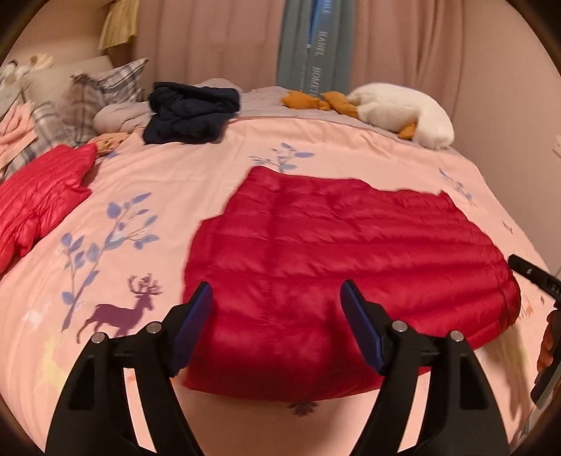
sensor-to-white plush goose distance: 61.8 cm
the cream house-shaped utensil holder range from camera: not in this picture
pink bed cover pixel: x=147, y=182
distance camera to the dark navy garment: 50.2 cm
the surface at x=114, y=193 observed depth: 33.9 cm
